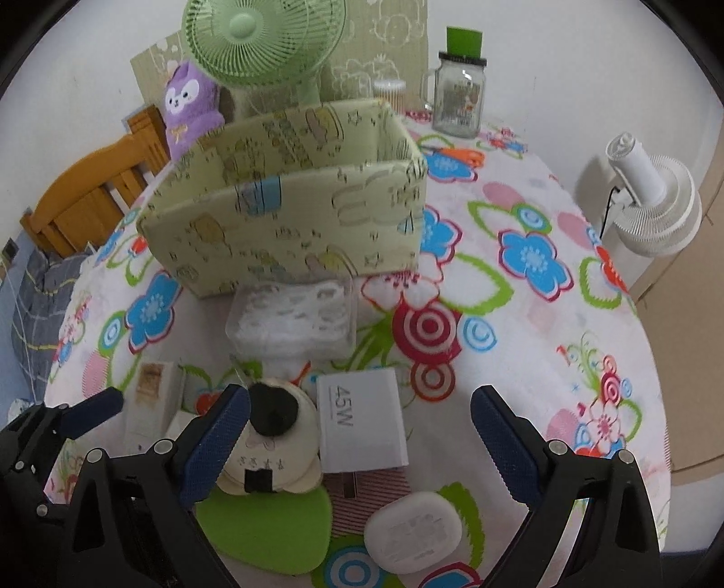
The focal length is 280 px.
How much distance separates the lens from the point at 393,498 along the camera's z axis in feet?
0.443

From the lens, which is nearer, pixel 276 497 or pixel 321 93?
pixel 276 497

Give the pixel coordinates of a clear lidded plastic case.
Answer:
[294, 317]

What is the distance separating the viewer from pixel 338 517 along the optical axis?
5.14 inches

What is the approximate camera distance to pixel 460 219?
24.9 centimetres

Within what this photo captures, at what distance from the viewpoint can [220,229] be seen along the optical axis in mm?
153

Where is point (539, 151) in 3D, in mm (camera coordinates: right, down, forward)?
(419, -369, 473)

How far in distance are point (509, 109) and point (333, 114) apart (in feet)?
1.448

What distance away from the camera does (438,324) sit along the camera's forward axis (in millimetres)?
193

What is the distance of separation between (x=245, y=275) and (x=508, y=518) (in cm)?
24.9

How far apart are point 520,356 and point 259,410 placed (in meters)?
0.178

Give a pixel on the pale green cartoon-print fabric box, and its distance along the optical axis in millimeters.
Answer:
(289,225), 161 millimeters

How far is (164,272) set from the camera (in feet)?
0.810

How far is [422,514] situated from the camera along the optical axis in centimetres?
11.5

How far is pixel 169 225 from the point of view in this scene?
14.1 centimetres

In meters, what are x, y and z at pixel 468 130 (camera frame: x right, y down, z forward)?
(0.165, -0.273, 0.338)

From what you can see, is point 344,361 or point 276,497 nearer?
point 276,497

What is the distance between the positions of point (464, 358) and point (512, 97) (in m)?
0.560

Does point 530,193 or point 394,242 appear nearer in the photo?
point 394,242

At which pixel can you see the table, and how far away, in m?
(520, 361), 0.171 m
